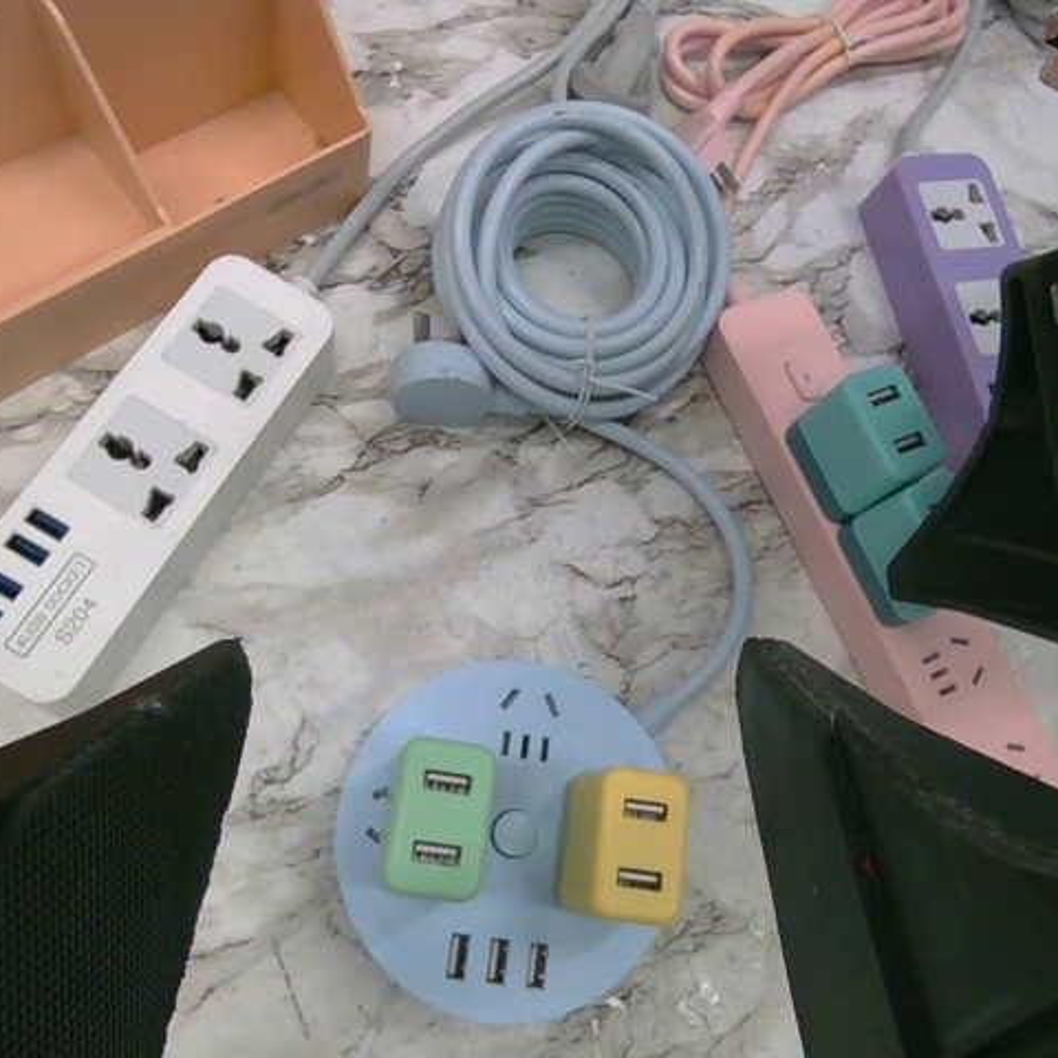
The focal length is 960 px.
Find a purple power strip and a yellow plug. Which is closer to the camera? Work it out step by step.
Purple power strip: pixel (937, 221), depth ≈ 41.0 cm
Yellow plug: pixel (624, 814), depth ≈ 25.7 cm
Compare the depths: 25.7 < 41.0
Closer: yellow plug
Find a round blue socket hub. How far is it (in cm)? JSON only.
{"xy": [508, 959], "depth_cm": 28.1}
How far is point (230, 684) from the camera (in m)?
0.137
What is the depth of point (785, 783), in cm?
12.3
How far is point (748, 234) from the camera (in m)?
0.418
